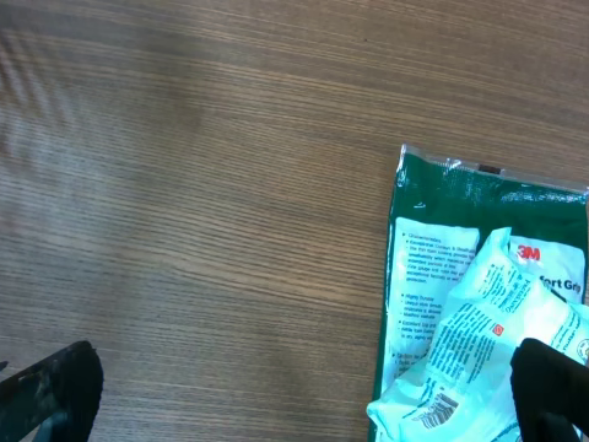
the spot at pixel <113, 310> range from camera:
8.7 in.
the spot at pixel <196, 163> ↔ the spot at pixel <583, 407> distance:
8.3 in.
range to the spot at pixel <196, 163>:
9.3 in.
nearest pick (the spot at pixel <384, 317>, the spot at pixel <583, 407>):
The spot at pixel <583, 407>.
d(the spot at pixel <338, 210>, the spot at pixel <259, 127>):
2.7 in.
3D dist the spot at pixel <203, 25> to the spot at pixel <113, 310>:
7.0 in.
